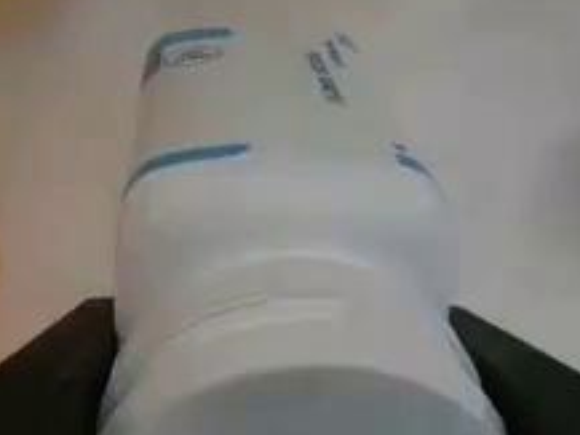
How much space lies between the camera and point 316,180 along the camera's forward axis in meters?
0.090

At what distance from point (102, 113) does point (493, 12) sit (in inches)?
2.95

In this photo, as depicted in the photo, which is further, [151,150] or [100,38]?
[100,38]

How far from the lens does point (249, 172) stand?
3.52 inches

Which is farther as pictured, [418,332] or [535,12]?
[535,12]

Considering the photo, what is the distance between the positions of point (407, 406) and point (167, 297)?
2.5 cm

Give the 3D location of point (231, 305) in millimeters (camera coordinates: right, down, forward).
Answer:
(-5, 8, 78)

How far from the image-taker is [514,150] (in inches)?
6.44

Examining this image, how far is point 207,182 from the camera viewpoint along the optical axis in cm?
8.9

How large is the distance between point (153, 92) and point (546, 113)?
0.077 m

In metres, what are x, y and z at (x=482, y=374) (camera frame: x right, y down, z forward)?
(0.019, 0.016, 0.089)

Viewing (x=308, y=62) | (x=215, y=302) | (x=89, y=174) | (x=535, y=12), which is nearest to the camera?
(x=215, y=302)

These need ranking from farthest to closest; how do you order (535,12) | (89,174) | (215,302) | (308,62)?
(89,174), (535,12), (308,62), (215,302)

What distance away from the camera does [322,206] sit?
3.45 inches

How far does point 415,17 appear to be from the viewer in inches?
6.09

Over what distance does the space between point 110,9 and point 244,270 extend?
0.093m

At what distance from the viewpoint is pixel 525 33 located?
15.4cm

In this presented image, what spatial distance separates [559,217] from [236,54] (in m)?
0.079

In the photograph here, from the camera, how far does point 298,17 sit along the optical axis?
15.6 cm

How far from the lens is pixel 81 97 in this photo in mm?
167

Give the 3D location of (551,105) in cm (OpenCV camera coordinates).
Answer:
(4.6, -2.0, 15.9)

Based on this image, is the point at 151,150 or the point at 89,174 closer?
the point at 151,150

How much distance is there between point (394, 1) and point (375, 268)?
0.270 feet
